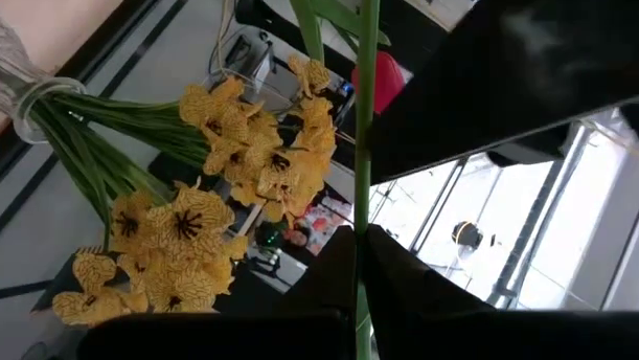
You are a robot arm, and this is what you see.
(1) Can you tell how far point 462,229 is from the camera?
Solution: The depth is 352.9 centimeters.
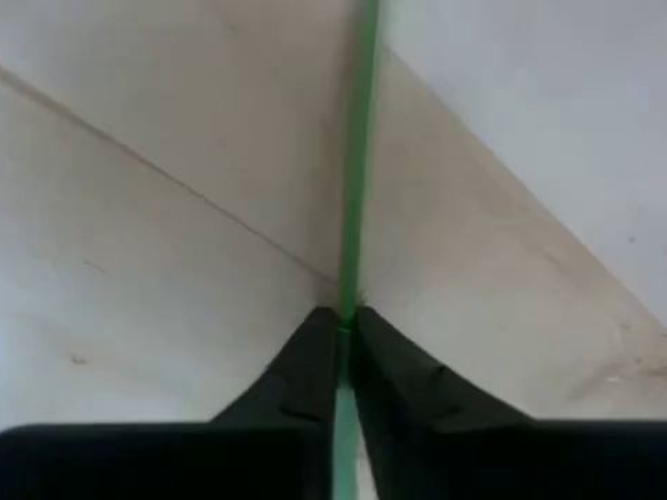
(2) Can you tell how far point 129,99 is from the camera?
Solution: The depth is 7.8 centimeters.
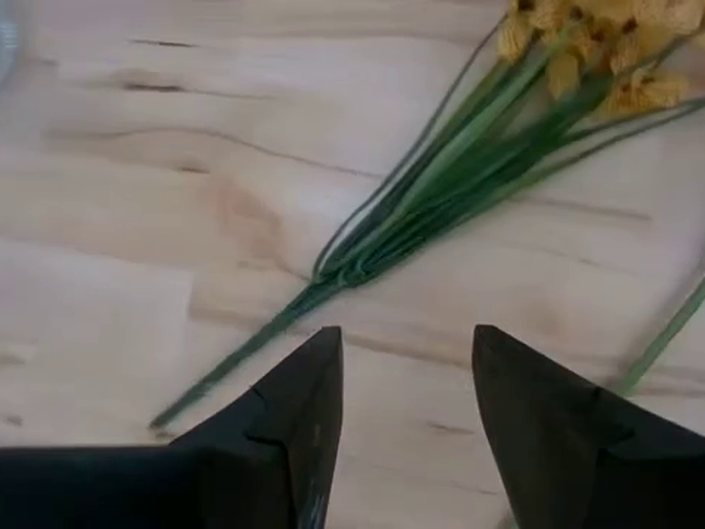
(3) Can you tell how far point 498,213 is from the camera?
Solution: The depth is 19.1 centimeters.
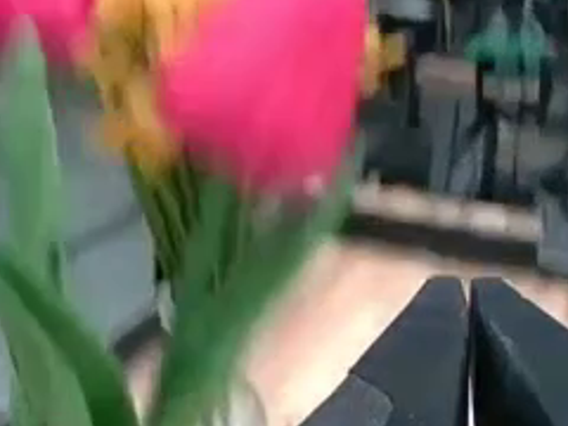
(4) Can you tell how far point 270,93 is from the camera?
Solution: The depth is 12.1 centimeters.
